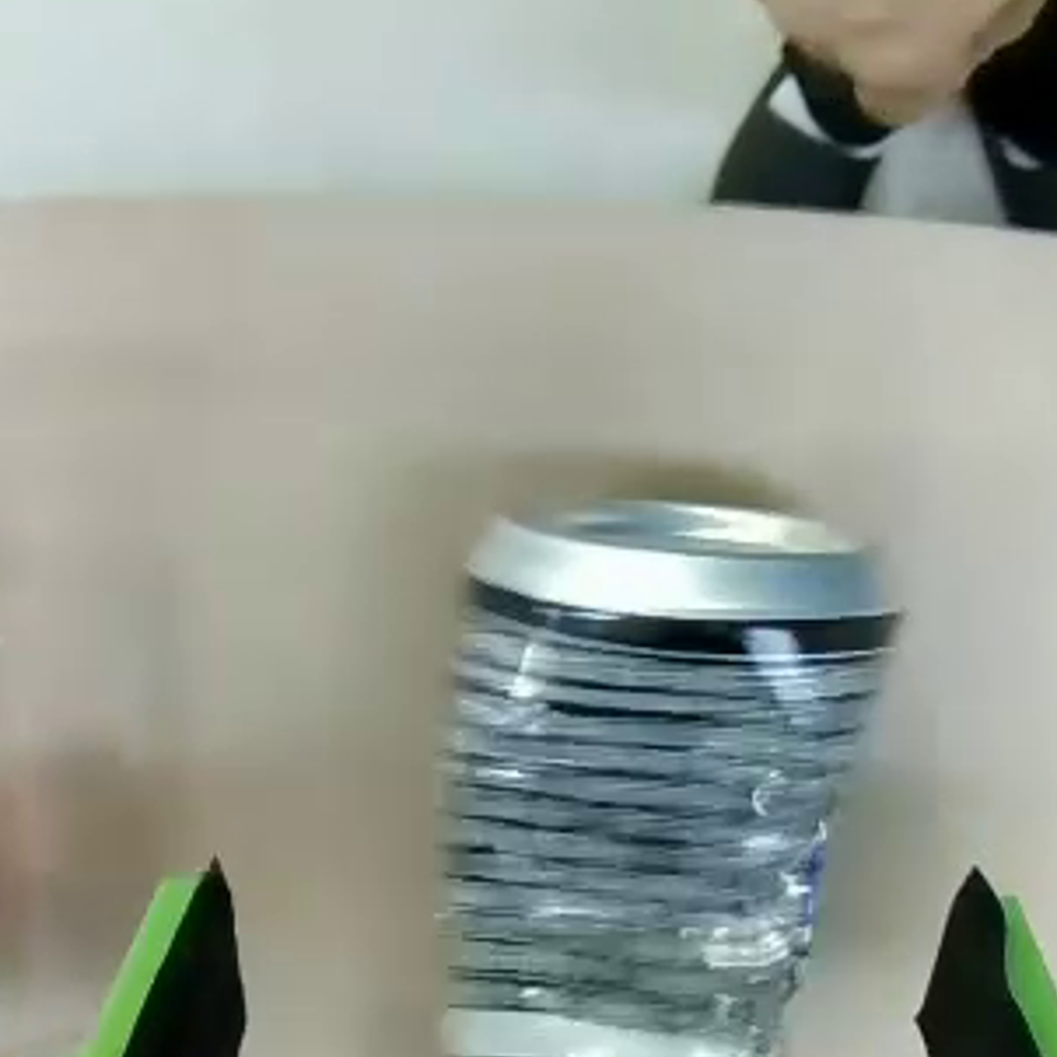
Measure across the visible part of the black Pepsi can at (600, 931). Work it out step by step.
Real span ≈ 4.0 cm
Edge pixels: (447, 915), (805, 953)
Apparent span = sqrt((805 - 447)^2 + (953 - 915)^2) = 360 px
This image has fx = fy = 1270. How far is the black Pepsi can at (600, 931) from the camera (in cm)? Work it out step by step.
Depth = focal length * real span / apparent span = 1270 * 4.0 / 360 = 14.1 cm
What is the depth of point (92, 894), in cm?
18.4
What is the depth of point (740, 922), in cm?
13.0
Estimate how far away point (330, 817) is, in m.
0.18
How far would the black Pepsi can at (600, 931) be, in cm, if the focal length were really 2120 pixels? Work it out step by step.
Depth = focal length * real span / apparent span = 2120 * 4.0 / 360 = 23.6 cm
